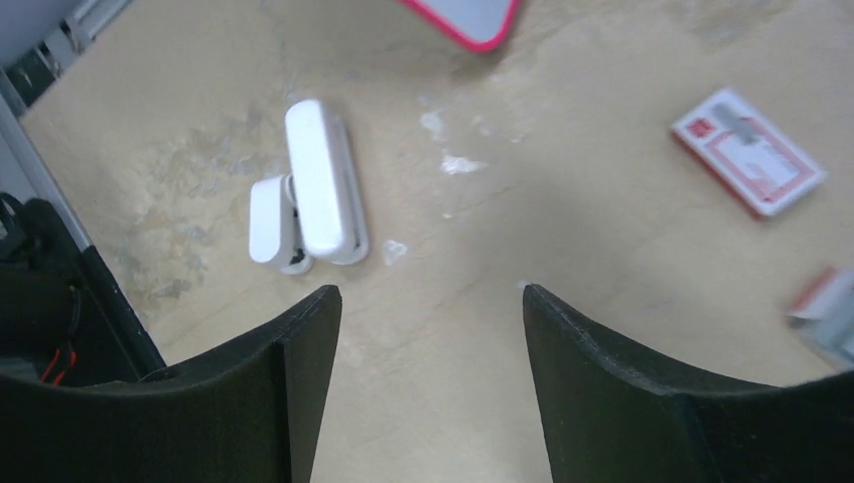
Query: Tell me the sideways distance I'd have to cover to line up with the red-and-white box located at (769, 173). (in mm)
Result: right: 177 millimetres
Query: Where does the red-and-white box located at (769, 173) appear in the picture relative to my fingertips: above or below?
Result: above
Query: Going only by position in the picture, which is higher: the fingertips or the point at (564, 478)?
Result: the fingertips
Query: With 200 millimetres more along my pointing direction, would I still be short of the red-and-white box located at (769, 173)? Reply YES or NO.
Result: NO
